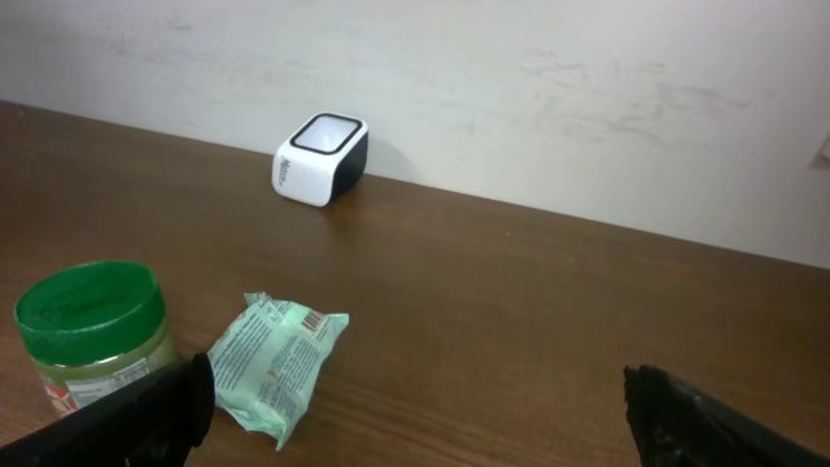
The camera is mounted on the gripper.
Input: How far off are the gripper fingertips from the green lid at (x=91, y=311)?
A. 19.5 cm
B. 11.3 cm
Output: A.
Input: How far is it from the fingertips to the pale green wipes packet at (x=269, y=352)?
A. 14.3 cm
B. 20.5 cm
C. 10.0 cm
Output: B.
